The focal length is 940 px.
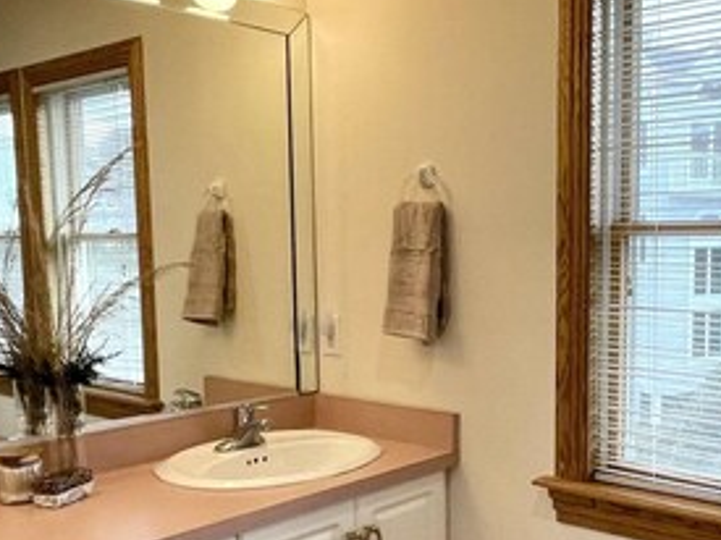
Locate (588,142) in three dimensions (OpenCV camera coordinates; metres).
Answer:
(0.50, -0.27, 2.21)

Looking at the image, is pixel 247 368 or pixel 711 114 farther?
pixel 247 368

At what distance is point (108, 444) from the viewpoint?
2183 millimetres

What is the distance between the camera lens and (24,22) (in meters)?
2.05

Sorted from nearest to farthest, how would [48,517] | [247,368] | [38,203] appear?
[48,517], [38,203], [247,368]

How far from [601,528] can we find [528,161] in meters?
0.87

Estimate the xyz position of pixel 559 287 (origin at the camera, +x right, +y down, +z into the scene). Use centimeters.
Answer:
(45, 5, 225)

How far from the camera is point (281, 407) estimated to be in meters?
2.62

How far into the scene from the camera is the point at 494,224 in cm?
237

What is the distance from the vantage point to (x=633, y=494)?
2156 millimetres

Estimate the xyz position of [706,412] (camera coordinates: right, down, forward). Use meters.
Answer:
(0.74, 0.32, 2.11)

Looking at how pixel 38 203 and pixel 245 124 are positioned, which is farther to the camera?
pixel 245 124

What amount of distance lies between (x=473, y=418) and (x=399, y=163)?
0.69 m

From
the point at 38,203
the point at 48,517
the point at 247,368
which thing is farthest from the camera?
the point at 247,368

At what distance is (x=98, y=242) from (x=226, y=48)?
2.14ft

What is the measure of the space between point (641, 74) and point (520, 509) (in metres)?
1.05

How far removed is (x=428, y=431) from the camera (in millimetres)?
2490

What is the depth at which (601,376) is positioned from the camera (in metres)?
2.24

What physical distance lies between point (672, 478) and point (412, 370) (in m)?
0.70

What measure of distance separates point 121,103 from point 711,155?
4.32 ft

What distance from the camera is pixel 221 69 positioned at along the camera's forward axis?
2.51 meters

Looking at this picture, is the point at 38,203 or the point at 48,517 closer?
the point at 48,517

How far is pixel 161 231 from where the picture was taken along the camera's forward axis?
2.36 m
